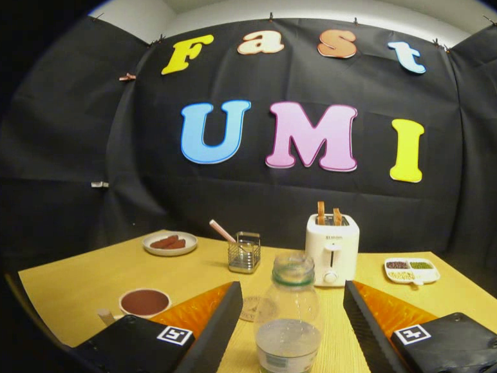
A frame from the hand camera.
Pixel 181,55 and the white toaster at pixel 332,249 sit about 132.7 centimeters from each other.
Of the pair the small divided dish at pixel 411,270 and the plate at pixel 170,252, the one farther out is the plate.
The 3D distance between pixel 367,346 and the plate at pixel 170,252 comes to 61.5 centimeters.
The nearer to the camera, of pixel 140,250 and the white toaster at pixel 332,249, is the white toaster at pixel 332,249.
Seen from the camera, pixel 181,55 lies at a depth of 96.6 centimeters.
The additional distance from the camera to pixel 293,61, beyond pixel 391,318, is 70.7 centimeters.
